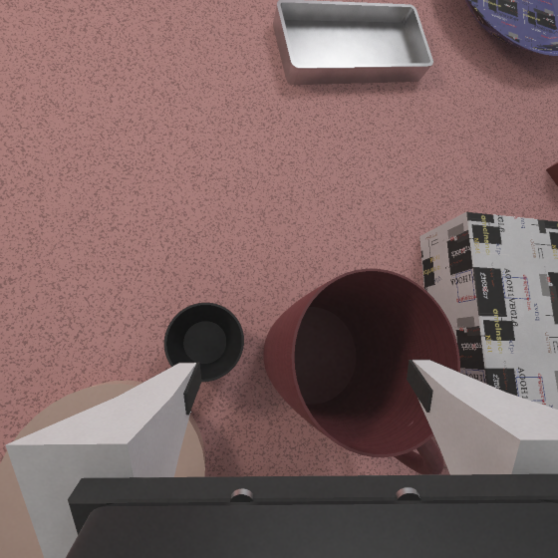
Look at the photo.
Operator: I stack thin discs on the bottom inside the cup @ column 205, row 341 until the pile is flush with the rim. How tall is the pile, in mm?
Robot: 33 millimeters
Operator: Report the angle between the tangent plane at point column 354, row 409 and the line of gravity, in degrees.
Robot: 4°
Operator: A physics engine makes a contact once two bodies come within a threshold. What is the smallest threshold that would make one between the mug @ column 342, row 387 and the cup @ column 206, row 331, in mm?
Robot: 16 millimeters
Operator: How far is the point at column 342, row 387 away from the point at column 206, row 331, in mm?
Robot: 113 millimeters
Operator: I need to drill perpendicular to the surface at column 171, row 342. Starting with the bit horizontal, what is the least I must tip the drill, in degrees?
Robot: 12°
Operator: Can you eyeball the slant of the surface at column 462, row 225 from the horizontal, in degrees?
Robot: 89°
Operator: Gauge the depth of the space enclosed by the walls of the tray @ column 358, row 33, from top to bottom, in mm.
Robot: 17 millimeters
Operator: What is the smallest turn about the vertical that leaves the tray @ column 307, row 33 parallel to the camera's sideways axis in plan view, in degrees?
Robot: 12°
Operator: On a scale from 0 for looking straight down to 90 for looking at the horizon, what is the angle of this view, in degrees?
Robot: 17°
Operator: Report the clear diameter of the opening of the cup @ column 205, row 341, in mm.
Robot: 47 millimeters
